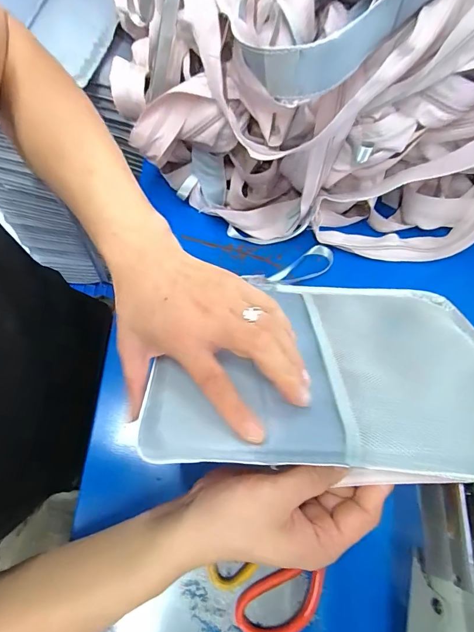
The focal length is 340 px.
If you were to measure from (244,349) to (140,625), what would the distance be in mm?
278

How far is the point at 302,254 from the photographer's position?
46.1cm

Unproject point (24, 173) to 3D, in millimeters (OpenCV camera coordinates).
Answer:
(-357, -221, 593)

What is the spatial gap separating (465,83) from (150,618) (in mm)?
568

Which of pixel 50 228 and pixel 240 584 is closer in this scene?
pixel 240 584

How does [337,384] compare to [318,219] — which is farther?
[318,219]

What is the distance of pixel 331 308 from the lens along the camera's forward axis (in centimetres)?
35.9

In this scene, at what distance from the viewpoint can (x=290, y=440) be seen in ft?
0.715

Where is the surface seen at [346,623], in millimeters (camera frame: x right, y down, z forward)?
(102, 292, 278)

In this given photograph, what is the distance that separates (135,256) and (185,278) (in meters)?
0.045

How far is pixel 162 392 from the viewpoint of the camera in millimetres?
249

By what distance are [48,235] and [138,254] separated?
0.595 meters

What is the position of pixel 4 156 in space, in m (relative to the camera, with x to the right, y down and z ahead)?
(-0.369, -0.234, 0.562)

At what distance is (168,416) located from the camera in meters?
0.232

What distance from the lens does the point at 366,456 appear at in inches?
8.39

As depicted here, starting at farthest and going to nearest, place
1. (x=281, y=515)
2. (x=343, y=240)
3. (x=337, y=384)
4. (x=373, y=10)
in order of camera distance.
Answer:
(x=343, y=240)
(x=373, y=10)
(x=337, y=384)
(x=281, y=515)

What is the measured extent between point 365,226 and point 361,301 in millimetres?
157

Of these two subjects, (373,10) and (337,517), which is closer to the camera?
(337,517)

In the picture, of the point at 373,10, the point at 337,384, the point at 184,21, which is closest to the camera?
the point at 337,384

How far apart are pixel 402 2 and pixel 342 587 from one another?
1.604 ft

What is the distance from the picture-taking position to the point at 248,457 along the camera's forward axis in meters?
0.207

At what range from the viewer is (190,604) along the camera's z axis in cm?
27.1

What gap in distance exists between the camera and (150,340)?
0.258m
